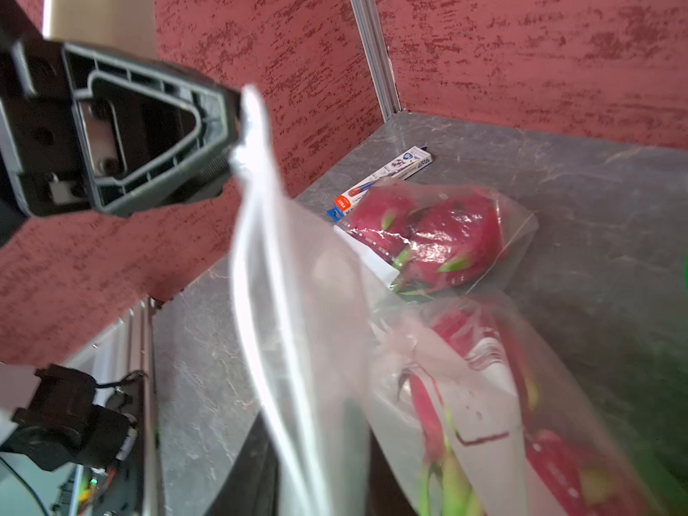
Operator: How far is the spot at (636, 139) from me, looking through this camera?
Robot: It's 41.8 cm away.
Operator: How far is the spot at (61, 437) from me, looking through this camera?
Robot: It's 29.7 cm away.
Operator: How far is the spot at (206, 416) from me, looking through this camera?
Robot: It's 38.0 cm away.
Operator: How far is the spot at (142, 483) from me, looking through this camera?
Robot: It's 34.8 cm away.
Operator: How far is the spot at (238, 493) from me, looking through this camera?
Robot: It's 5.9 cm away.
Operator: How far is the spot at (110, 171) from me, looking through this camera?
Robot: It's 11.7 cm away.
